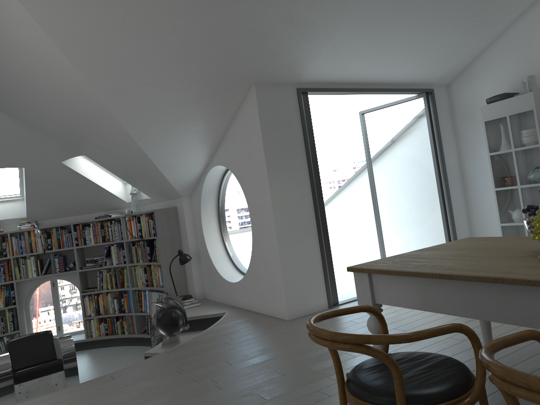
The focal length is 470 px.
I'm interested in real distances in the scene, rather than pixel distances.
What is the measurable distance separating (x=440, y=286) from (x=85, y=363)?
244 inches

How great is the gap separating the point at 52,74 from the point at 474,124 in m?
4.98

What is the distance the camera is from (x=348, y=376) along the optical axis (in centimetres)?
181

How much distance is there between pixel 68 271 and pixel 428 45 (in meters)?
6.31

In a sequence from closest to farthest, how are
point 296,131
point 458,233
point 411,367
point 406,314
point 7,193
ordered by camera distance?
point 411,367
point 406,314
point 296,131
point 458,233
point 7,193

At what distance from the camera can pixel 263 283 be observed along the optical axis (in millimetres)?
5118

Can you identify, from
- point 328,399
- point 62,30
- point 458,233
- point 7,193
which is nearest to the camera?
point 328,399

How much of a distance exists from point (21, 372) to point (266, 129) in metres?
3.83

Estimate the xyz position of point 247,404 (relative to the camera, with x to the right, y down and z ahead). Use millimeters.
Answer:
(-140, 1317, 2846)

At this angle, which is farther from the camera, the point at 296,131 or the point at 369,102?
the point at 369,102

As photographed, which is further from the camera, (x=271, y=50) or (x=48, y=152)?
(x=48, y=152)

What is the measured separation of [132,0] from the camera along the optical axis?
343 centimetres

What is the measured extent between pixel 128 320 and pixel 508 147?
22.6 metres

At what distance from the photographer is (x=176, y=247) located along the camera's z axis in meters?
6.83

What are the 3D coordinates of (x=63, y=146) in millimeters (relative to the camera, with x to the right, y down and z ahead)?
(-2812, -565, 6351)

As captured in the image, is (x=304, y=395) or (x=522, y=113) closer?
(x=304, y=395)

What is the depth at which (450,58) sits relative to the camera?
5733 millimetres

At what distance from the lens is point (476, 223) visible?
20.4 ft

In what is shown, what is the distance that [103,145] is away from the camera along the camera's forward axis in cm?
563

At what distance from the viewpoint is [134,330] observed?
24.1 feet

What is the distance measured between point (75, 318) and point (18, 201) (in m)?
24.9

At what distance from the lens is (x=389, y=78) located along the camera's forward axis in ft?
18.7

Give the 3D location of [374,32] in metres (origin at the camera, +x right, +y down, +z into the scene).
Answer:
(1.06, -1.58, 4.76)
